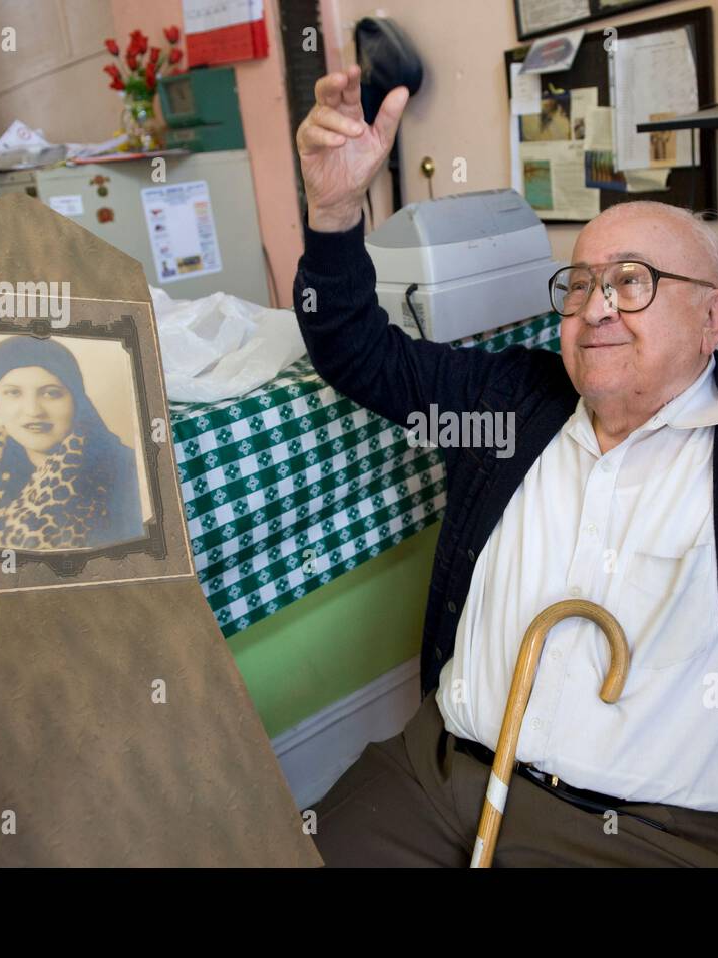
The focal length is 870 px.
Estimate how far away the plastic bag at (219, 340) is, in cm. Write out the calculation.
Opposite edges: (160, 345), (304, 345)
Actual size ≈ 26.9 cm
Size in pixels = 304 - 160 = 144 px
Depth = focal length × actual size / size in pixels = 870 × 26.9 / 144 = 162.5 cm
